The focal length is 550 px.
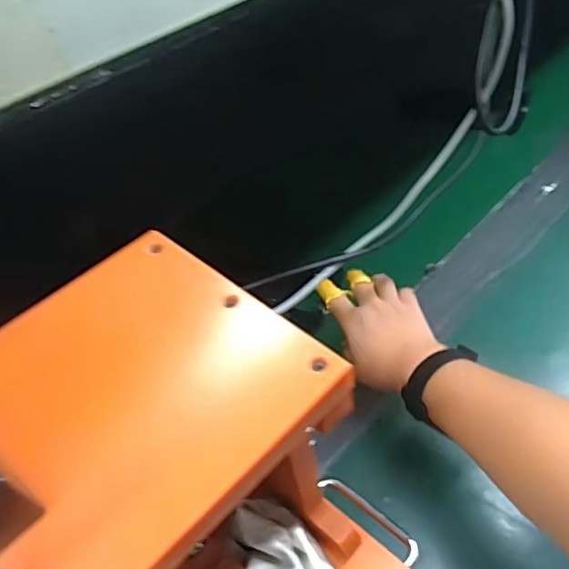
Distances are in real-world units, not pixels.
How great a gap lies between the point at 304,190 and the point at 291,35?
10.36 inches

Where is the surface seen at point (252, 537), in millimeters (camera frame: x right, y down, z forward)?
(-21, 171, 361)

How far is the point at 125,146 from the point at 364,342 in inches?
26.14

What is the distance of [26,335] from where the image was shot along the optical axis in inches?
9.31

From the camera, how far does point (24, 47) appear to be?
0.866 ft

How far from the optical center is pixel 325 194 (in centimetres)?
109.4

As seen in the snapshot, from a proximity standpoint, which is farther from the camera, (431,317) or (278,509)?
(431,317)

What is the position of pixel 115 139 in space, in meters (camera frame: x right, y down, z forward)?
(-0.266, -0.232, 1.006)

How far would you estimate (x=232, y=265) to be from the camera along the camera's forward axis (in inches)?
43.06

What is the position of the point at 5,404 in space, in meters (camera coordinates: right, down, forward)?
(-0.099, 0.045, 0.218)

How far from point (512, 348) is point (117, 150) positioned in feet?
2.398

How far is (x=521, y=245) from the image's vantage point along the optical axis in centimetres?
70.1

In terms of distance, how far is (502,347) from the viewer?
61.3 centimetres

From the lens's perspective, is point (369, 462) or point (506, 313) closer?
point (369, 462)

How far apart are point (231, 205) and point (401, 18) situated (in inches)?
17.55

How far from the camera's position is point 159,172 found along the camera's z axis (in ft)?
3.430

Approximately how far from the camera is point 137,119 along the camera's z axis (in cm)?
101.7

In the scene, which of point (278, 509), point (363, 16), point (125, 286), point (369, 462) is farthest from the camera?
point (363, 16)

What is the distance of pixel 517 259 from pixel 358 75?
0.514 metres

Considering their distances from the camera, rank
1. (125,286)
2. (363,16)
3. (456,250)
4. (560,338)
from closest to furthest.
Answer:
(125,286) < (560,338) < (456,250) < (363,16)

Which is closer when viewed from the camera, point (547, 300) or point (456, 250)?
point (547, 300)

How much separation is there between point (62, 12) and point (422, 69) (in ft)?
2.740

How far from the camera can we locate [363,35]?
1005 millimetres
